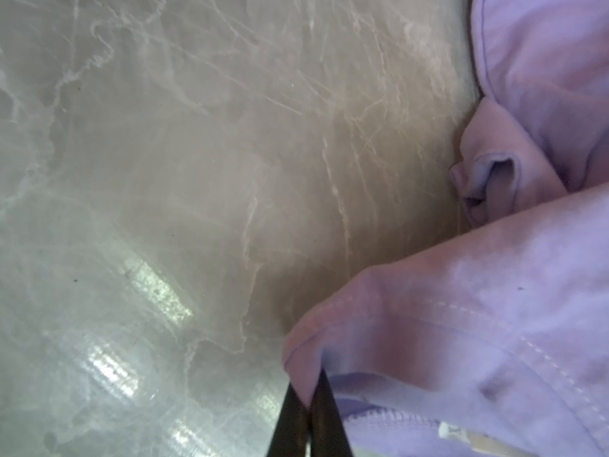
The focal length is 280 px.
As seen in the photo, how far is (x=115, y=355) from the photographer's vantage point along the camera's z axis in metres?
0.115

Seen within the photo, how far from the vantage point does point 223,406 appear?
0.402ft

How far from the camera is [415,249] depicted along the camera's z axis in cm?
14.4

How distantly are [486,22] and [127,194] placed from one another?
0.195 metres

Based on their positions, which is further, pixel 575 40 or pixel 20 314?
pixel 575 40

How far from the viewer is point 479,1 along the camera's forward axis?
0.470 ft

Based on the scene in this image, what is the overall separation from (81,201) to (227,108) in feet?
0.227

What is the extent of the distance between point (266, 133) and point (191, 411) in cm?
11.9

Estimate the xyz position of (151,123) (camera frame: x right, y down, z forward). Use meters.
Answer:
(-0.065, -0.042, 0.120)

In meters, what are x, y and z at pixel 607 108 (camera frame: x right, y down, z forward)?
(0.137, -0.050, 0.121)

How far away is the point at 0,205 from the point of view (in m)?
0.109

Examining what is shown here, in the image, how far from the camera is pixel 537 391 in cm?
8.4

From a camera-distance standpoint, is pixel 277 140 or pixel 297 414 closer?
pixel 297 414

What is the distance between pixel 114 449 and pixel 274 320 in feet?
0.254

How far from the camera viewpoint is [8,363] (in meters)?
0.108

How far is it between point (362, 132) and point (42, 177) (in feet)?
0.453

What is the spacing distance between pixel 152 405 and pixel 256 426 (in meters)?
0.045

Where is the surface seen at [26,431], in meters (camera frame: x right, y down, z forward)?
(-0.105, 0.072, 0.108)

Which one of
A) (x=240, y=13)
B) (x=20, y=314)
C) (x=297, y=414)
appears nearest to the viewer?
(x=297, y=414)

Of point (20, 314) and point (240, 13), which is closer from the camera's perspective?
point (20, 314)

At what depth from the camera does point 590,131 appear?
0.411ft

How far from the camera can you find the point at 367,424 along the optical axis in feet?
0.383

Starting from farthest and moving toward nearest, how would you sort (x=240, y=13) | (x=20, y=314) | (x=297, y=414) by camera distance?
1. (x=240, y=13)
2. (x=20, y=314)
3. (x=297, y=414)
